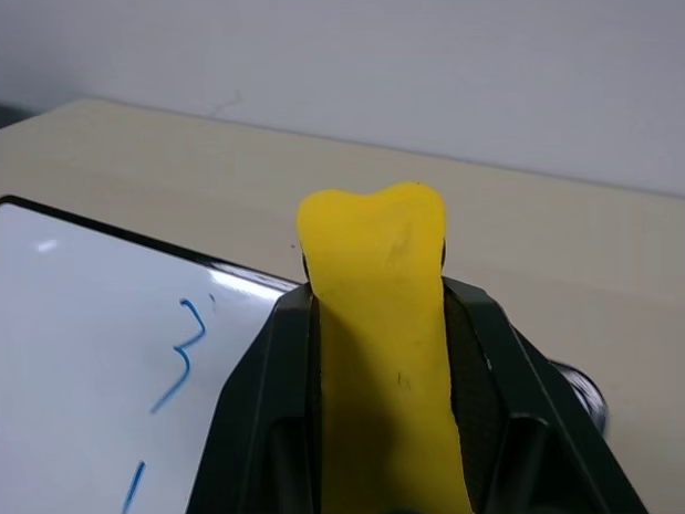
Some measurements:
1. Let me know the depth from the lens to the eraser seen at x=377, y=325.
Roughly 8.5 centimetres from the viewpoint.
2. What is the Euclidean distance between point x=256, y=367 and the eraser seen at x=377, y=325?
Estimated: 2.6 centimetres.
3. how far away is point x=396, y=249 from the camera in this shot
9.2 centimetres from the camera.
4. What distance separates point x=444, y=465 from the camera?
It's 8.1 centimetres away.
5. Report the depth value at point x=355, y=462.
About 8.3 centimetres from the camera.
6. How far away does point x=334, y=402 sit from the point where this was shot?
Roughly 8.5 centimetres from the viewpoint.
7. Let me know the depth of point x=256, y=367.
It's 7.0 centimetres away.
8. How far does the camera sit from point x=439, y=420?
Roughly 8.4 centimetres from the viewpoint.
